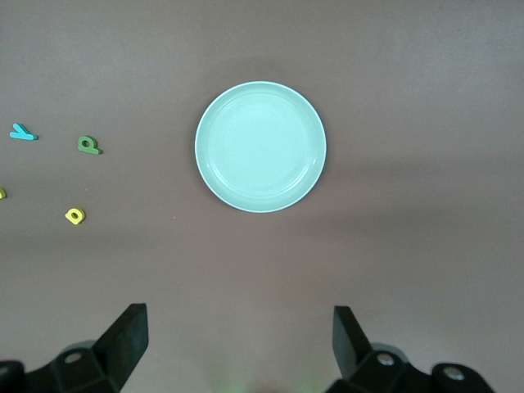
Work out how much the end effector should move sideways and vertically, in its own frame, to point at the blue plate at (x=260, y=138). right by 0.009 meters / up by 0.112 meters
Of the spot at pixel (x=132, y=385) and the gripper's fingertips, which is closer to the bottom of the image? the spot at pixel (x=132, y=385)
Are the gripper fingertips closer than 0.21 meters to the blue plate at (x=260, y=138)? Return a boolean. false
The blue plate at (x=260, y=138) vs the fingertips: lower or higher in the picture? higher
